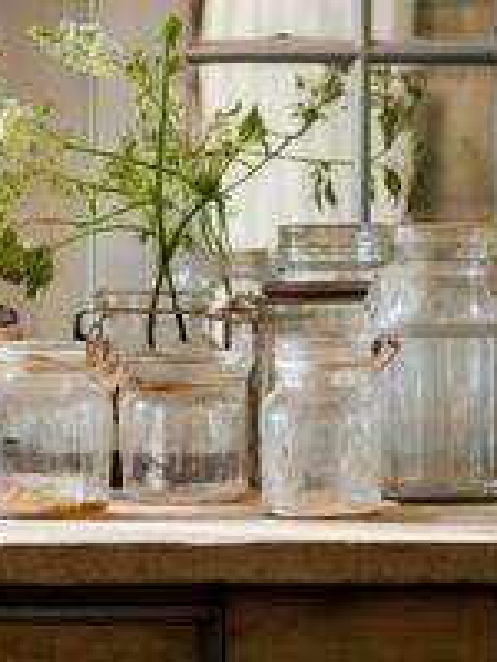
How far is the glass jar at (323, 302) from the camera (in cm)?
207.0
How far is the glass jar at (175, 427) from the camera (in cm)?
196.3
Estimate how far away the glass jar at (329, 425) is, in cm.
189.8
